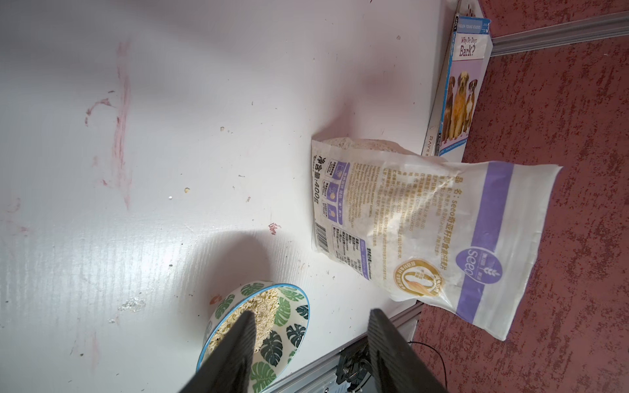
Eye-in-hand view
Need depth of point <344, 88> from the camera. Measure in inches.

11.1in

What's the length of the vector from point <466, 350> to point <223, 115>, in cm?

83.5cm

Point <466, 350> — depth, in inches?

24.9in

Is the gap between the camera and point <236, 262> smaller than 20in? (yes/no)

yes

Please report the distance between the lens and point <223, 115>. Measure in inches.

7.8in

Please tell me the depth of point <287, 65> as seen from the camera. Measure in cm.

22.6cm

